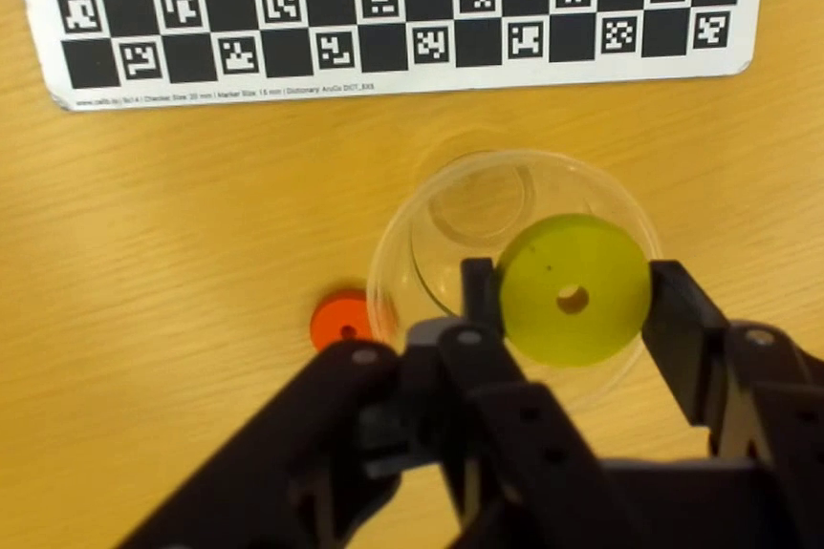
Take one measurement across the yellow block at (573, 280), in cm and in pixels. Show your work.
Real size ≈ 3.8 cm
Edges: (567, 214), (582, 365)
Size in the image = √((582 - 567)² + (365 - 214)²) = 152 px
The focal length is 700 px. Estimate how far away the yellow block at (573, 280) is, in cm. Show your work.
Depth = focal length × real size / size in the image = 700 × 3.8 / 152 = 17.5 cm
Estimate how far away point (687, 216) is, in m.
0.334
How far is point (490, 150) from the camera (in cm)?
31.7
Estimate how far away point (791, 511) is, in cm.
7.8
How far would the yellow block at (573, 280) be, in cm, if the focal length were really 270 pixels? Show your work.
Depth = focal length × real size / size in the image = 270 × 3.8 / 152 = 6.8 cm
